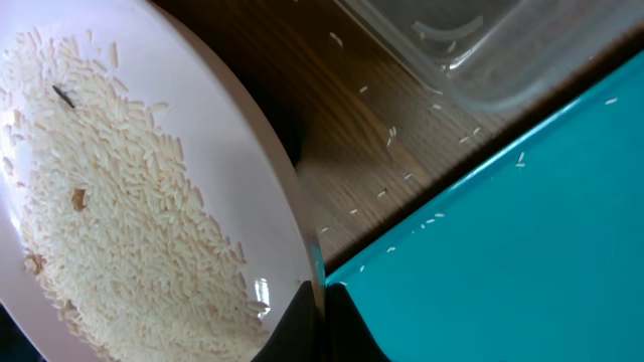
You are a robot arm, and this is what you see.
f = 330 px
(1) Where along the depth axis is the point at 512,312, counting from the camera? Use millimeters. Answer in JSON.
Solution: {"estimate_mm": 265}
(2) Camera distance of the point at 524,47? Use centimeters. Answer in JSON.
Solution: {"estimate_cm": 19.8}
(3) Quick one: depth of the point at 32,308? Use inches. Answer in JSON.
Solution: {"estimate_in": 5.7}
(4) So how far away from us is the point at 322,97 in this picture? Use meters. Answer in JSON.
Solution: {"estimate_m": 0.231}
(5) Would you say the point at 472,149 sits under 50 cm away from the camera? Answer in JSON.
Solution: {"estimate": true}
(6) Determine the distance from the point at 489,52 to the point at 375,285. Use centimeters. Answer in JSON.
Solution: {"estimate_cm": 19.5}
